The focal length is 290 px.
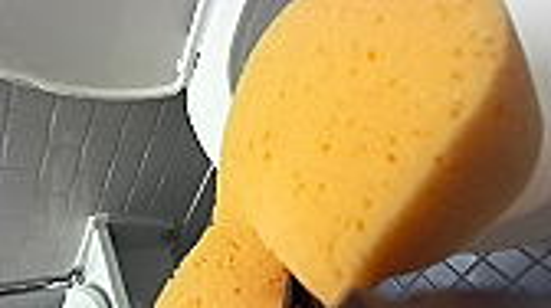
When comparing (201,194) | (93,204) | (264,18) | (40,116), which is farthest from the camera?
(201,194)

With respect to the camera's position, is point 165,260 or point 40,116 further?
point 165,260

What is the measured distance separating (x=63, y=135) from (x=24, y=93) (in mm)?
124

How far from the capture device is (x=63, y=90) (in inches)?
15.73

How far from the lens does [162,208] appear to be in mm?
981

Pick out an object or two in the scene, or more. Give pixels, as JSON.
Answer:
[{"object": "sponge", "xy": [368, 149]}]

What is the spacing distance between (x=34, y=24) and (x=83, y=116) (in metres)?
0.368

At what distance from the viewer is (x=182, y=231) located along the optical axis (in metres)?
1.096

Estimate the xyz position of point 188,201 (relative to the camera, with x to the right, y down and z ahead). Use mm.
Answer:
(-286, 163, 1035)

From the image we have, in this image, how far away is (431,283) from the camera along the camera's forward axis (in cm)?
56.5

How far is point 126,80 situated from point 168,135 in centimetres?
41.9

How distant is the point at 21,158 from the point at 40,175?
0.061 meters

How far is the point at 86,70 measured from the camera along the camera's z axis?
410mm

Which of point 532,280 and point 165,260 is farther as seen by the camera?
point 165,260

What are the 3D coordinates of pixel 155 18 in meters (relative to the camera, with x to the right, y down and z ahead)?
(-0.167, -0.207, 0.426)

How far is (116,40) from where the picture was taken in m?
0.415

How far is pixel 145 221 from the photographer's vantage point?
952 millimetres

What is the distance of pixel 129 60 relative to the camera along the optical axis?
1.415ft
